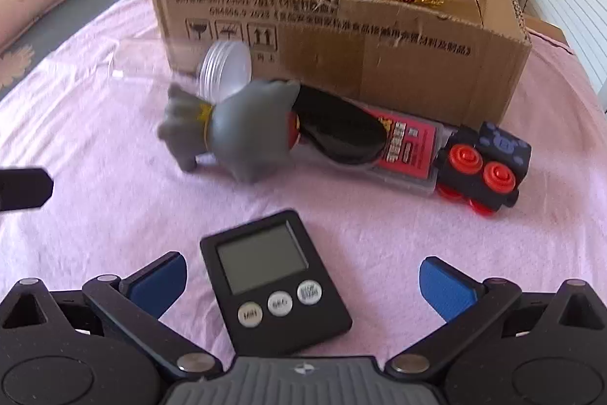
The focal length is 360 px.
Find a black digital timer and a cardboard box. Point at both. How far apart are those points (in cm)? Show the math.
Black digital timer: pixel (275, 283), depth ≈ 15.9 cm
Cardboard box: pixel (365, 49), depth ≈ 20.7 cm
Difference across the image ≈ 13.4 cm
Depth difference = 20.7 - 15.9 = 4.8 cm
Distance = √(difference across the image² + depth difference²) = √(13.4² + 4.8²) = 14.2 cm
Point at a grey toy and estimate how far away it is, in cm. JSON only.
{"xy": [234, 131], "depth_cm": 18.1}
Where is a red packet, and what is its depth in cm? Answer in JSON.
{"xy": [407, 146], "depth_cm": 21.1}
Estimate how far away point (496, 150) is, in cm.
18.6
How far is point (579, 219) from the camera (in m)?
0.18
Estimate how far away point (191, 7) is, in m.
0.22
